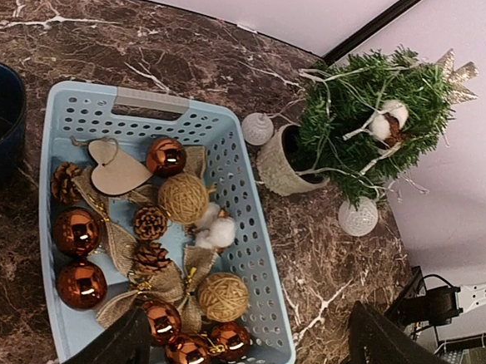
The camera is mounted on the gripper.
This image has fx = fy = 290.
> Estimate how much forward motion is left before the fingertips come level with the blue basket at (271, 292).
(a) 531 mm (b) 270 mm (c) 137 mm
(c) 137 mm
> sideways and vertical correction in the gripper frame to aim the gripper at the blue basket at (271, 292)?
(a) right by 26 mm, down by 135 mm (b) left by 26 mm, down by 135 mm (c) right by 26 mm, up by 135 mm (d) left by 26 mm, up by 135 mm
(a) right by 26 mm, down by 135 mm
